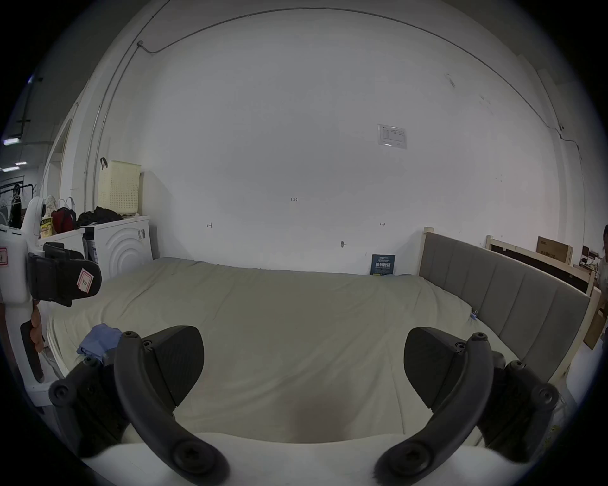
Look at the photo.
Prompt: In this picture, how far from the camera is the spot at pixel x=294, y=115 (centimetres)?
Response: about 104.2 cm

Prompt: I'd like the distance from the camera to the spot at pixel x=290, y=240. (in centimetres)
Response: about 120.9 cm

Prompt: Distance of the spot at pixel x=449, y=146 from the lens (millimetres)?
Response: about 966 mm

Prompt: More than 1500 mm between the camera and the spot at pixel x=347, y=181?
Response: no

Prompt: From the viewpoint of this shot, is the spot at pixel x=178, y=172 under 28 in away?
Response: no

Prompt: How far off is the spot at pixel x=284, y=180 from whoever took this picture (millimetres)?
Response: about 1137 mm

